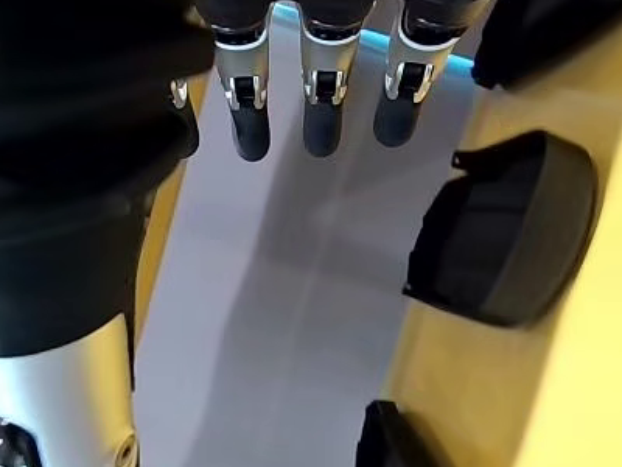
- spatial distance the surface at <17, 374> to the surface at <101, 315>: 1.3 cm.
- closer: the surface at <335, 119> or the surface at <112, 285>: The surface at <112, 285>.
- measured depth of the surface at <260, 218>: 72.4 cm.
- measured distance the surface at <260, 218> to the surface at <335, 119>: 54.3 cm.
- estimated depth of the surface at <47, 100>: 5.0 cm.
